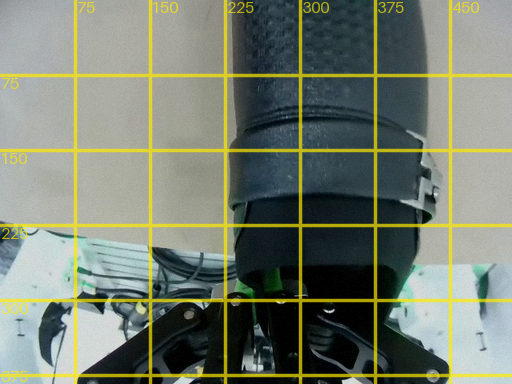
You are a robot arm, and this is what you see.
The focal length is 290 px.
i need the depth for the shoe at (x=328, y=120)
87 millimetres
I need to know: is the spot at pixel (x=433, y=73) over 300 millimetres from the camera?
No
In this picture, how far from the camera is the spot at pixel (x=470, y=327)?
343 millimetres
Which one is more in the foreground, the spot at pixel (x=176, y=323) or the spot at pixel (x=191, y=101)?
The spot at pixel (x=176, y=323)
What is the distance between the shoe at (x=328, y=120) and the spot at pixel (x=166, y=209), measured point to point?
173 millimetres
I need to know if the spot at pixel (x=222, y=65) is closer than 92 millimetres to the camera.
No
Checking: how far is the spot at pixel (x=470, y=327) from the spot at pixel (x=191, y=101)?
496 millimetres
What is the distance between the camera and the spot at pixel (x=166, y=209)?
228 millimetres
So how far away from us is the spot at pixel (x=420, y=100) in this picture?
95 millimetres
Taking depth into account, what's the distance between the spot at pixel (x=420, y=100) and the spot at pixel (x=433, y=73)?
63 millimetres
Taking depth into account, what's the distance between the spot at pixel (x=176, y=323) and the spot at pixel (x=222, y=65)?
130 millimetres
